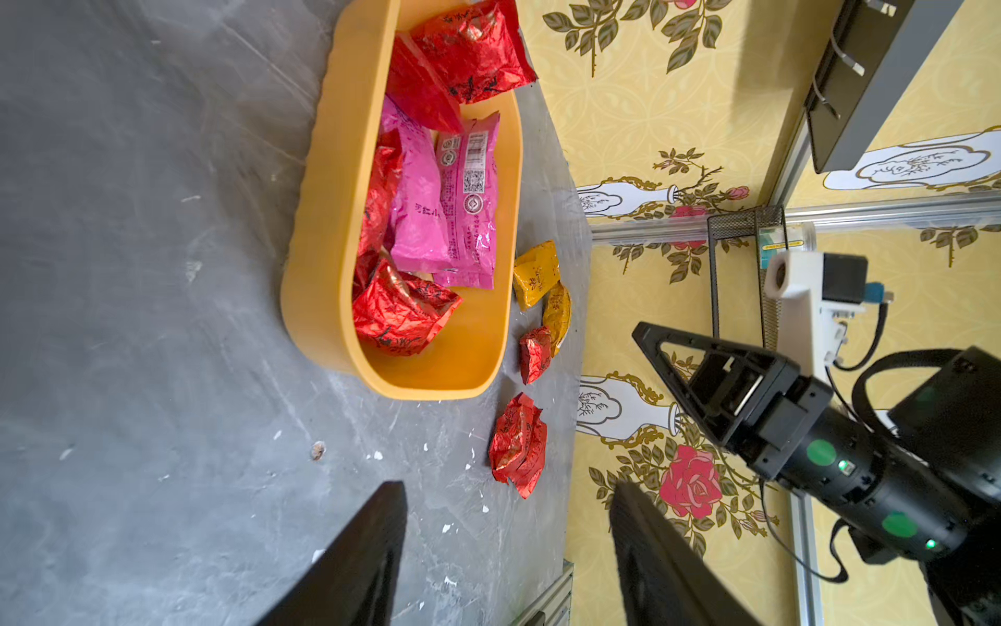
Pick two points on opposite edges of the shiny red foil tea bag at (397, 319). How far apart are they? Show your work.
Physical size ≈ 5.2 cm
Opposite edges: (381, 350), (419, 278)
Apparent size = sqrt((419 - 381)^2 + (350 - 278)^2) = 81 px
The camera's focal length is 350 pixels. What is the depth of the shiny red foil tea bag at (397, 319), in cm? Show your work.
Depth = focal length * physical size / apparent size = 350 * 5.2 / 81 = 22.5 cm
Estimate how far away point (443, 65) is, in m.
0.243
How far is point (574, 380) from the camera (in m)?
0.756
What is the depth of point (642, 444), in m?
0.772
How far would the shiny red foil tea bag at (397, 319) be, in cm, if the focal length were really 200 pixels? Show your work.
Depth = focal length * physical size / apparent size = 200 * 5.2 / 81 = 12.8 cm
